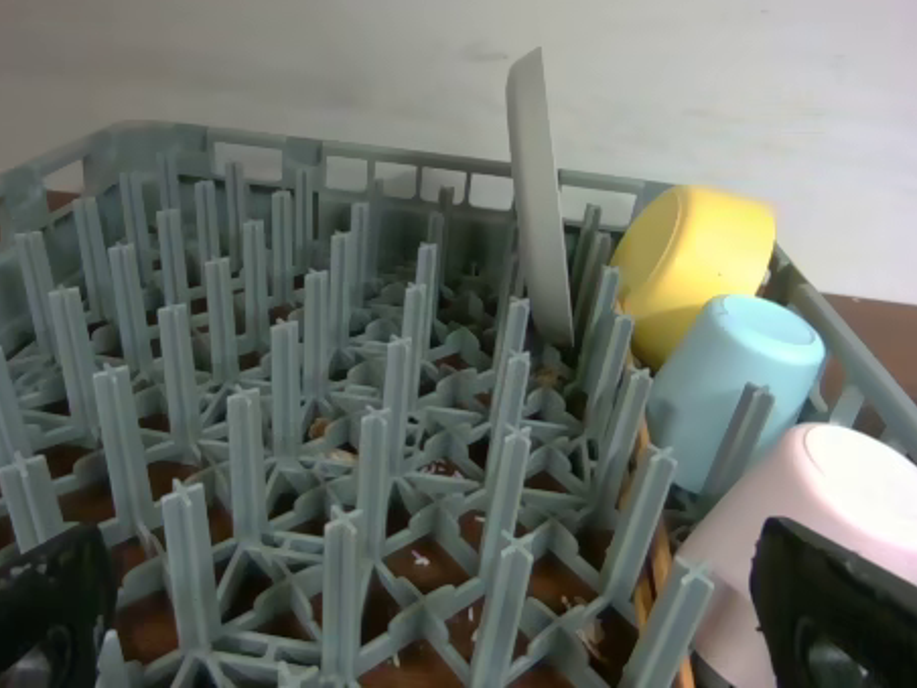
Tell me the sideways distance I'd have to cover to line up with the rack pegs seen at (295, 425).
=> 69 millimetres to the left.
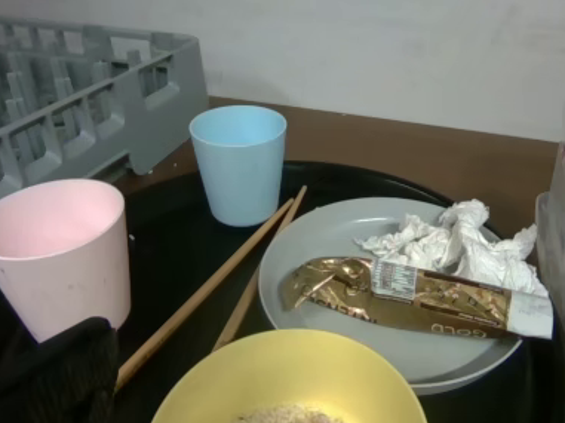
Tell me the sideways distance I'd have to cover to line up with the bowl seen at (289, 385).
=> 29 millimetres to the left.
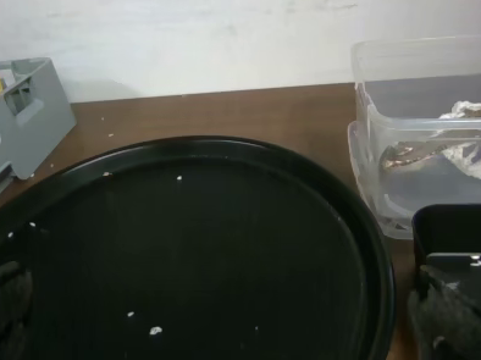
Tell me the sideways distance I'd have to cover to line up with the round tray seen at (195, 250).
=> 19 millimetres to the left.
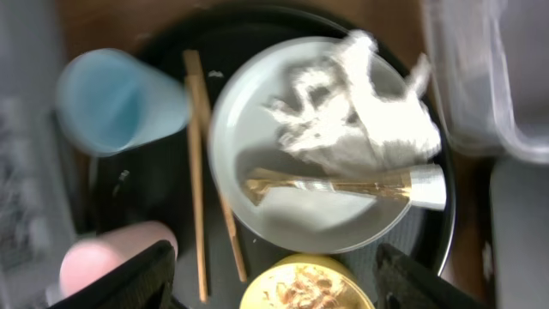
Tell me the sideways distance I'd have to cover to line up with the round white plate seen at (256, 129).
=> 16 millimetres to the left.
